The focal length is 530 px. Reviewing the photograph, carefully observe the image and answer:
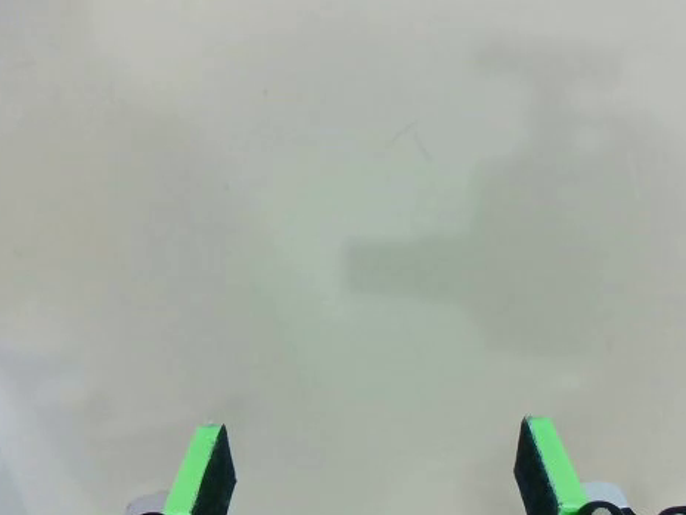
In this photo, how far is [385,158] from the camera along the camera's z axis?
0.291 metres

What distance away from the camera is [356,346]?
0.312 meters

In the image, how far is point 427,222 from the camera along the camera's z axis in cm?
29.3

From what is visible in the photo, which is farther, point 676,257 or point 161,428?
point 161,428

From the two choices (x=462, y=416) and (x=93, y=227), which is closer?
(x=462, y=416)

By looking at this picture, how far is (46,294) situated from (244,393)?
16.5 centimetres

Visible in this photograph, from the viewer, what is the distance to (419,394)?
31.1 cm

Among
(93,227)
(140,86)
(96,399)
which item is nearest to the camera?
(140,86)

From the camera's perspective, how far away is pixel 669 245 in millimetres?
270

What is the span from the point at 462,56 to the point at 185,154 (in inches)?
6.73

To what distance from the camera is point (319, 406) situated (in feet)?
1.062

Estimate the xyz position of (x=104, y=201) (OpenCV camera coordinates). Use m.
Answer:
(-0.157, -0.038, 0.326)

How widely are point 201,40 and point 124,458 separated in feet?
0.976

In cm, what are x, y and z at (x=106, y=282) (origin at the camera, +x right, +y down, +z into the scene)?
(-15.9, 1.6, 33.6)

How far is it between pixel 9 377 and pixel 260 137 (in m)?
0.286

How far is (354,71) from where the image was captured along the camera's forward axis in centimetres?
28.6

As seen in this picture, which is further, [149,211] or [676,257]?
[149,211]

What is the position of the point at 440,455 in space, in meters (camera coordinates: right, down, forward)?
(0.060, 0.124, 0.315)

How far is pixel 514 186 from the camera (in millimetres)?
281

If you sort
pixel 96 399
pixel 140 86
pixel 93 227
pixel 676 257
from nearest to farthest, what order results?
pixel 676 257 < pixel 140 86 < pixel 93 227 < pixel 96 399

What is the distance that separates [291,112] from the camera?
296 mm

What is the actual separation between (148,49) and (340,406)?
25.4 cm

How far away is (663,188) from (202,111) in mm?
272
